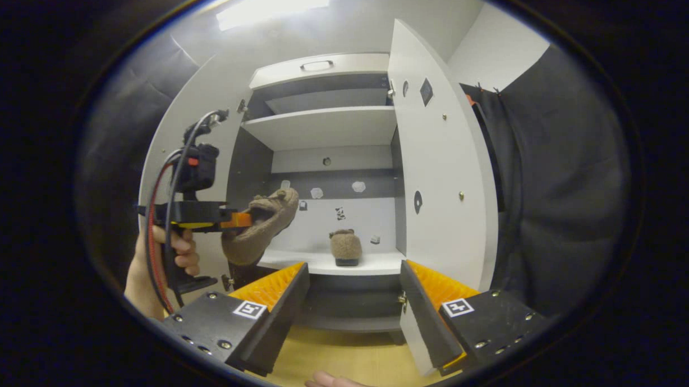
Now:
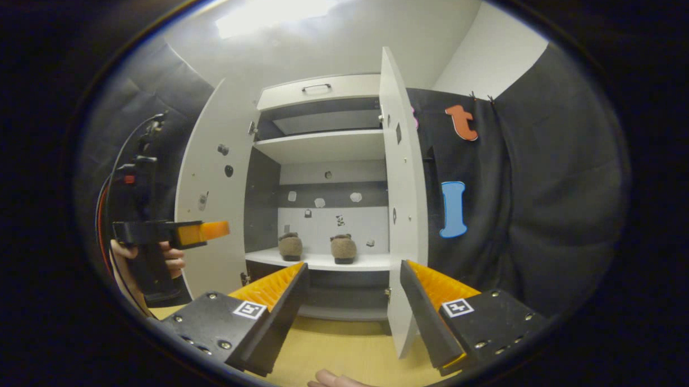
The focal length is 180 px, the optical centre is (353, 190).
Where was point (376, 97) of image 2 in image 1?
[384, 73]
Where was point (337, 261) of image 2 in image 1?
[339, 262]
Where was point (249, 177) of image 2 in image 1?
[235, 161]
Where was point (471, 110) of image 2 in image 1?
[478, 100]
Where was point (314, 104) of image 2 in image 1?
[313, 80]
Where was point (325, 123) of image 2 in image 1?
[325, 104]
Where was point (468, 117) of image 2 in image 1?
[476, 106]
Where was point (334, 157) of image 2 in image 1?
[334, 141]
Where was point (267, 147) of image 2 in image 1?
[258, 127]
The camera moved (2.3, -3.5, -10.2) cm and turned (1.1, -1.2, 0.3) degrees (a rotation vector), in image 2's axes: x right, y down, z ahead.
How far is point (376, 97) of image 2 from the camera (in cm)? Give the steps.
Same point in image 1: (384, 73)
Lens distortion: too large to triangulate
Depth by eye: about 55.5 cm
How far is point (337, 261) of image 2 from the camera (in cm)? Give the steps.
Same point in image 1: (339, 262)
Lens distortion: too large to triangulate
Depth by eye: about 48.6 cm
